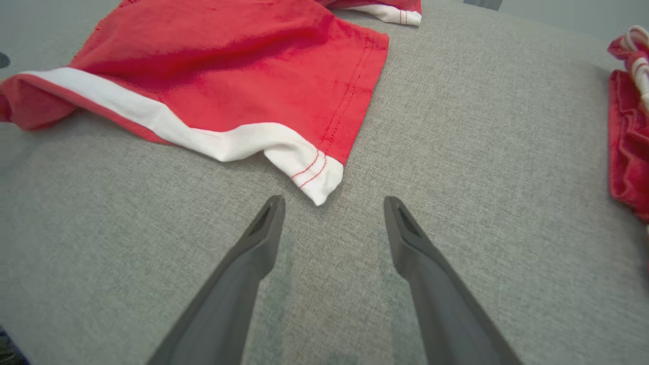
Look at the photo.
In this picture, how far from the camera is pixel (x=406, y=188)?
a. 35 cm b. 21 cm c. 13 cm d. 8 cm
c. 13 cm

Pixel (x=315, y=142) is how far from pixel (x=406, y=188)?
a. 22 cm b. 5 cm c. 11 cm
b. 5 cm

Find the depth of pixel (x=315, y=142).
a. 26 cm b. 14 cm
b. 14 cm

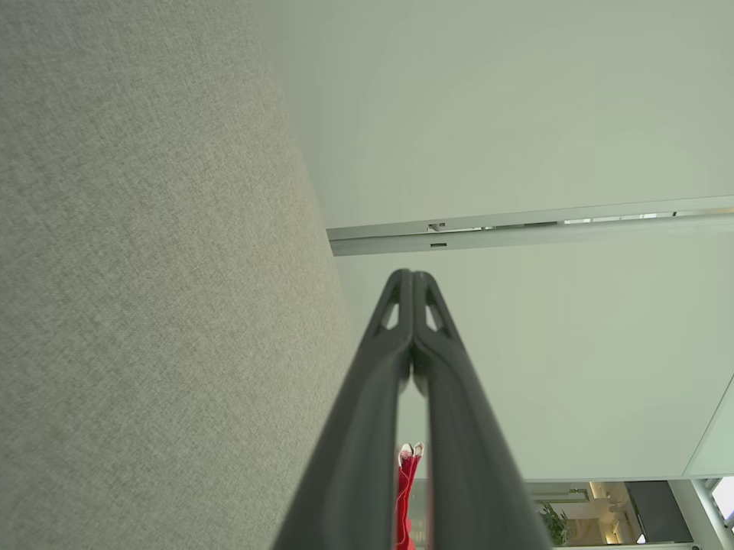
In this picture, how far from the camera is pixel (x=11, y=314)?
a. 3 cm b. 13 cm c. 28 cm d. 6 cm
b. 13 cm

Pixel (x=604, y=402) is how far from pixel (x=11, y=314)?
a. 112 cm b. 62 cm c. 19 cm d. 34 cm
a. 112 cm

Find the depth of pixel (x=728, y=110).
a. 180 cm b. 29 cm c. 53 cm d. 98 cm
c. 53 cm

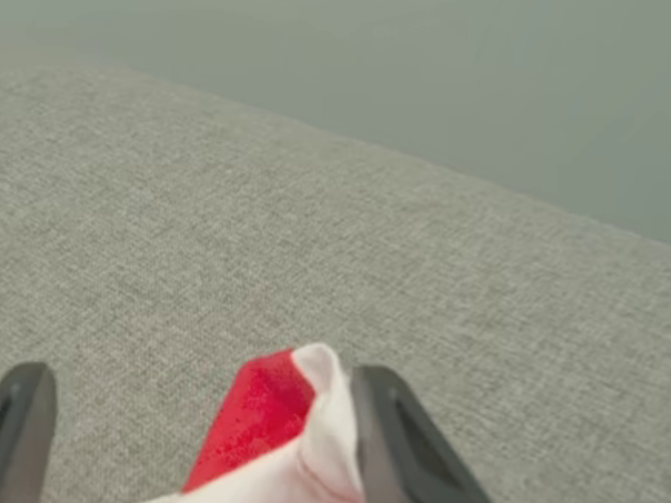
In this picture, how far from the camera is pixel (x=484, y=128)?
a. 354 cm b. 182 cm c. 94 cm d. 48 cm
d. 48 cm

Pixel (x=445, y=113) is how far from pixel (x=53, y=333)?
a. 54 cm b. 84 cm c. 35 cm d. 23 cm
c. 35 cm

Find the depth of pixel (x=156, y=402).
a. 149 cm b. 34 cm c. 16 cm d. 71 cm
c. 16 cm

